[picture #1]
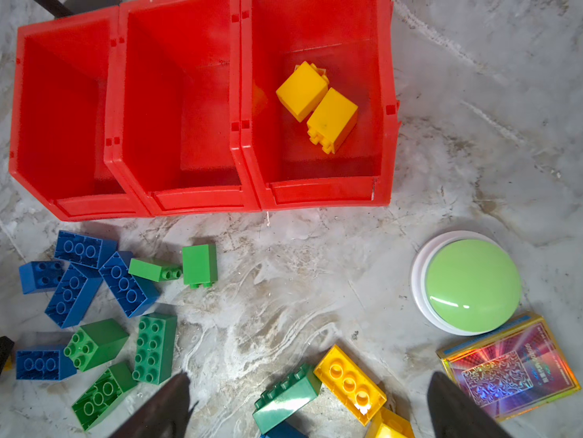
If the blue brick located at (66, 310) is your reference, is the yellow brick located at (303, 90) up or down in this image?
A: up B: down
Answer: A
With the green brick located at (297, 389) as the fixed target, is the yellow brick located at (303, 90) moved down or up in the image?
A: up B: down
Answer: B
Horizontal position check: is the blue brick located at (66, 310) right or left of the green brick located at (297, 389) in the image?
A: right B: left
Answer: B
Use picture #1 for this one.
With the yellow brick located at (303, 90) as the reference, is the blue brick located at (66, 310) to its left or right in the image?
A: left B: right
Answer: A
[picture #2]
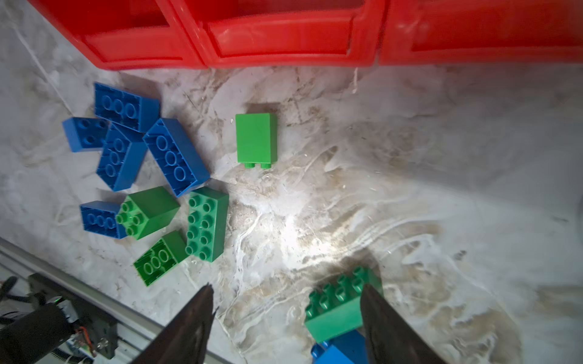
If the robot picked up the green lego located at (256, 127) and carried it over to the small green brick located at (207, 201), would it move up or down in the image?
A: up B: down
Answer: B
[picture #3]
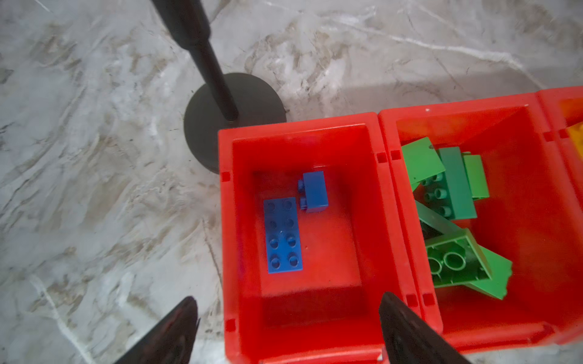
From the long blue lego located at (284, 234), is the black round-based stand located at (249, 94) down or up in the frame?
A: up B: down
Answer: A
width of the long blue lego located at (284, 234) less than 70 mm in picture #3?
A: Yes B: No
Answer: A
